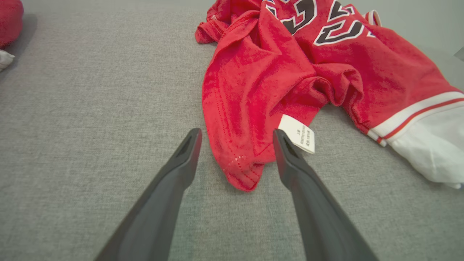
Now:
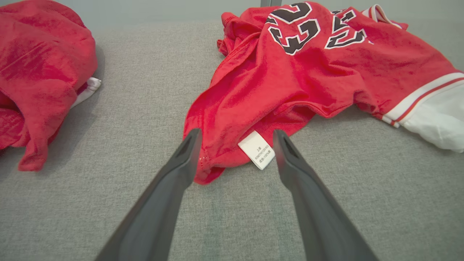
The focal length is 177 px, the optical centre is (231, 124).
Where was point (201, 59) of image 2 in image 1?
[158, 44]
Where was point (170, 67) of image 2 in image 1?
[115, 49]
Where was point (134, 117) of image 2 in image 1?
[43, 108]
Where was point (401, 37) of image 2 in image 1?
[399, 44]
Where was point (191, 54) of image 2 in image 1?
[148, 37]
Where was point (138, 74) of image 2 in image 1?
[69, 53]
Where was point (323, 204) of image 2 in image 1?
on the gripper
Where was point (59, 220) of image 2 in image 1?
out of view
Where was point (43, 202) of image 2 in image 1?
out of view
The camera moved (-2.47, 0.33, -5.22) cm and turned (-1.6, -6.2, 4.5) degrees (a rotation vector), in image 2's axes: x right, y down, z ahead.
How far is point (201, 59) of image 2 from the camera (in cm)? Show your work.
Match in image 1: (158, 44)
Lens distortion: small
Without the rotation = (158, 44) rotated by (1.6, 6.2, -4.5) degrees = (173, 46)
Shift in x = 173 - 201 = -28 px
Pixels from centre = 173 - 231 = -58 px
Depth = (focal length * move right - pixels from centre * move ahead) / shift = (177 * (-2.47) - (-58) * (-5.22)) / (-28) = (-437.19 - 302.76) / (-28) = -739.95 / (-28) = 26.4 cm
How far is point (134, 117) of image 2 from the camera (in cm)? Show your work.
Match in image 1: (43, 108)
Lens distortion: too large to triangulate
Depth: about 20.1 cm
